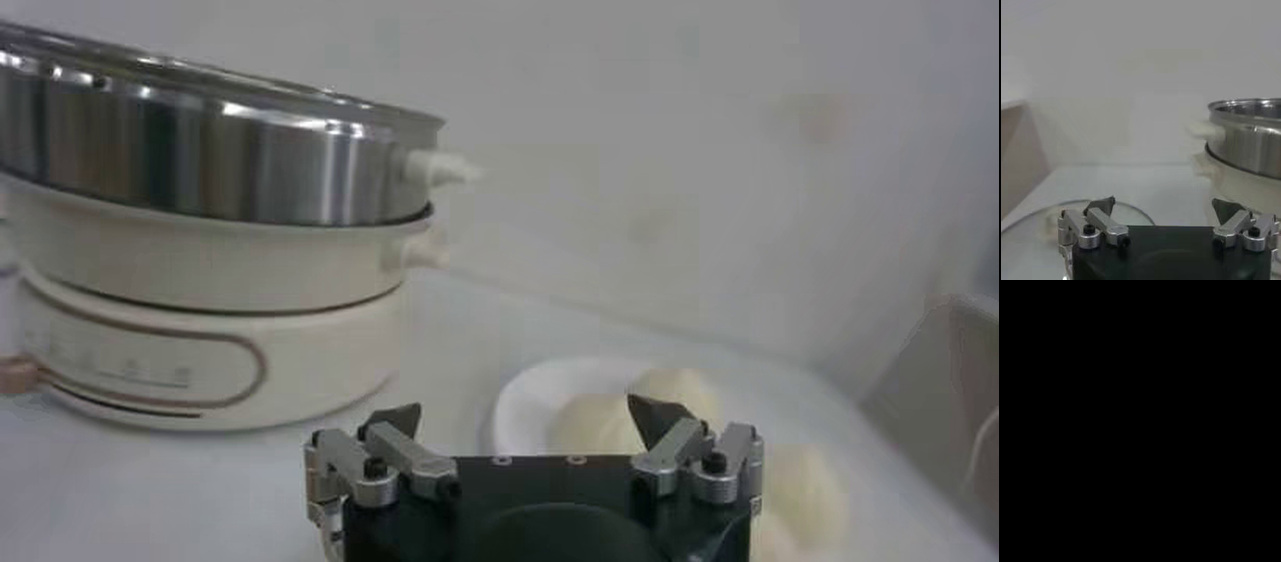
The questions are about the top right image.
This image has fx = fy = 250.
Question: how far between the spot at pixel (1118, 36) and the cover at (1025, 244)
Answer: 53.2 centimetres

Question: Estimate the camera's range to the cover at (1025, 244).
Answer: 44.4 centimetres

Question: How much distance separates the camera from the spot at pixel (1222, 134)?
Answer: 35.7 centimetres

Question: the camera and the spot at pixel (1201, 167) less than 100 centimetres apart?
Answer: Yes

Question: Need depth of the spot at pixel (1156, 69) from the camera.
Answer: 70.0 centimetres

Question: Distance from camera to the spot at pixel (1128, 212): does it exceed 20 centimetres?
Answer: Yes

